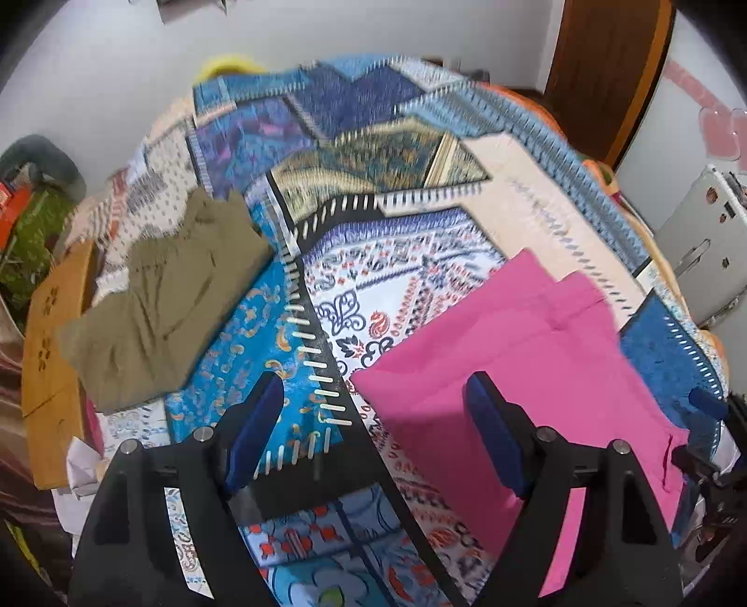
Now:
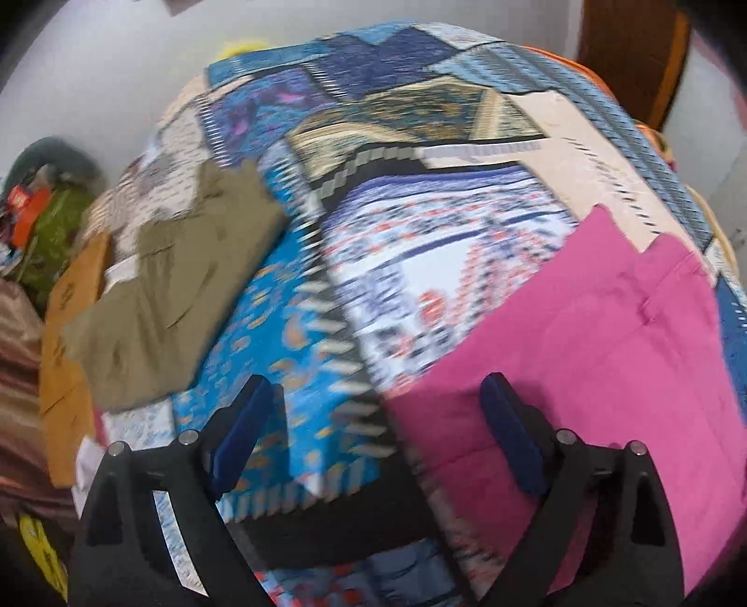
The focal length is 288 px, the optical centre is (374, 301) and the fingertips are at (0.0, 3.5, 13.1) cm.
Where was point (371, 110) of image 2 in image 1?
[342, 158]
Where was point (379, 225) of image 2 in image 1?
[345, 263]
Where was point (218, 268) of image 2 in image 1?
[210, 287]
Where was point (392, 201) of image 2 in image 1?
[356, 244]
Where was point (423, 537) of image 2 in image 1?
[375, 481]
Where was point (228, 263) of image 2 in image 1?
[219, 283]
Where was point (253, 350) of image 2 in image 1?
[250, 353]
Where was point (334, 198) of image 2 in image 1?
[311, 239]
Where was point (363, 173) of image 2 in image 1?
[334, 220]
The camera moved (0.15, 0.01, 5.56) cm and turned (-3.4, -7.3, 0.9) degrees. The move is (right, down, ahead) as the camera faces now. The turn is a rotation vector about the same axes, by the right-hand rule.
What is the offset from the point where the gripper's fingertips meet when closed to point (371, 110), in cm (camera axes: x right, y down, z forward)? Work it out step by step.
In image 1: (342, 158)
Lens distortion: too large to triangulate
Estimated depth: about 20.6 cm
Right of the camera: about -0.3 cm
Down from the camera: about -16.3 cm
Offset = (right, down, depth) - fingertips = (-0.3, -16.3, 20.6) - (0.0, 3.5, 13.1) = (-0.3, -19.8, 7.5) cm
If I closed now, would that point be between the fingertips? no
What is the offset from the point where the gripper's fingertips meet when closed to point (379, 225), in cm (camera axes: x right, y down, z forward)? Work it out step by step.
In image 1: (345, 263)
Lens distortion: small
With the camera's turn undone = (345, 263) rotated by (3.4, 7.3, -0.9) degrees = (381, 246)
Shift in y = 246 - 225 = 21 px
Pixels from centre = 246 - 301 = -55 px
Depth = (focal length * move down - pixels from centre * move ahead) / shift = (288 * 0.01 - (-55) * 5.56) / 21 = (2.88 - (-305.8)) / 21 = 308.68 / 21 = 14.7 cm
Right of the camera = (x - centre x) * depth / focal length = (379 - 374) * 14.7 / 288 = 0.3 cm
Down from the camera = (y - centre y) * depth / focal length = (225 - 301) * 14.7 / 288 = -3.9 cm
Offset = (right, down, depth) - fingertips = (0.3, -3.9, 14.7) - (0.0, 3.5, 13.1) = (0.3, -7.4, 1.6) cm
If I closed now, would that point be between the fingertips? no
